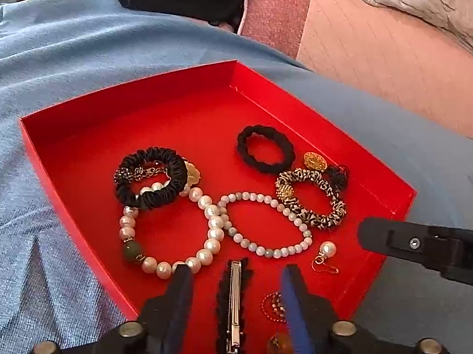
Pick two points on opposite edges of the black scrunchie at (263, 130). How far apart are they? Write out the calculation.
Actual size: about 5.2 cm
Edge pixels: (239, 133), (291, 164)
Apparent size = sqrt((291 - 239)^2 + (164 - 133)^2) = 61 px
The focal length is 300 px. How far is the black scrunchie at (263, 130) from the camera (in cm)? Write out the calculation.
Distance = focal length * actual size / apparent size = 300 * 5.2 / 61 = 25.6 cm
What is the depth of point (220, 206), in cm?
20.2
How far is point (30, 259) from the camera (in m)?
0.14
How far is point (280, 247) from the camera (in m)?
0.20
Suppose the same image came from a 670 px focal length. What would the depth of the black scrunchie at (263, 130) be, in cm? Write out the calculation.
Distance = focal length * actual size / apparent size = 670 * 5.2 / 61 = 57.1 cm
